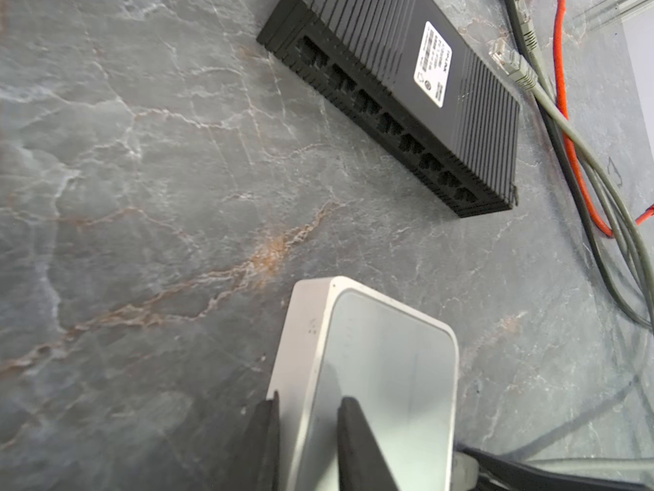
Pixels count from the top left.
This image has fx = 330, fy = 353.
Based on this photo, what's the distance between the plug at pixel 465,473 and the surface at 403,201? Use inches. -> 4.5 in.
I'd like to know the distance between the surface at 561,489 and the surface at 387,395. Use inches. -> 3.1 in.
Need the closer of the black multi-port switch at pixel 391,78 and the plug at pixel 465,473 to the camera. -> The black multi-port switch.
I need the actual distance from the surface at 228,417 to the black multi-port switch at pixel 391,78, not the on-screen one. Use inches. -> 5.0 in.
What's the camera depth reading for the surface at 26,399? Use inches. -> 2.9 in.
